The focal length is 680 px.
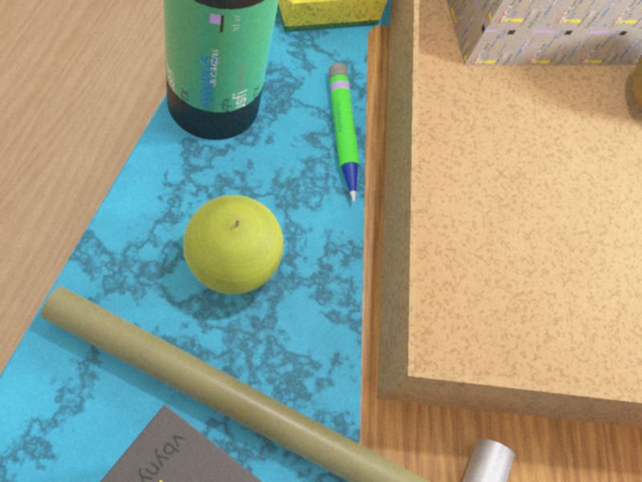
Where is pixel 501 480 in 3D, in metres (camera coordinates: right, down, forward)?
(0.122, 0.161, 0.457)

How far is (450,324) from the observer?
1.704 ft

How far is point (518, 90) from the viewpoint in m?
0.626

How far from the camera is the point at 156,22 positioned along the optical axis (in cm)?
158.6

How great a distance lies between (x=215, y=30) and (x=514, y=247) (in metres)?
0.293

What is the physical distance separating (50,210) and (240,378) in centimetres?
101.3

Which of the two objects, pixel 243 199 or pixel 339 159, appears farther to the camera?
pixel 339 159

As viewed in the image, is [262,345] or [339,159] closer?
[262,345]

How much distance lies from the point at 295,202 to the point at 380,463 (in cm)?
20.9

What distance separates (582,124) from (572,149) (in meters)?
0.032

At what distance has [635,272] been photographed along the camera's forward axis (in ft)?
1.869

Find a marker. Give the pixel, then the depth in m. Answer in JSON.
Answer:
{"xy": [344, 125], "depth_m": 0.560}

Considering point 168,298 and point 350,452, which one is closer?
point 350,452

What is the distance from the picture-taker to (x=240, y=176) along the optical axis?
0.541 m

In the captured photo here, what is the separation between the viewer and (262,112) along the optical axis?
56.9 centimetres

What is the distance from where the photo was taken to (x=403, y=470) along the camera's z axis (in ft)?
1.478

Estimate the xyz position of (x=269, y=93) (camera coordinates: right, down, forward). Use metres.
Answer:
(-0.044, -0.125, 0.578)

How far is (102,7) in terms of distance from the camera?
1.574 meters
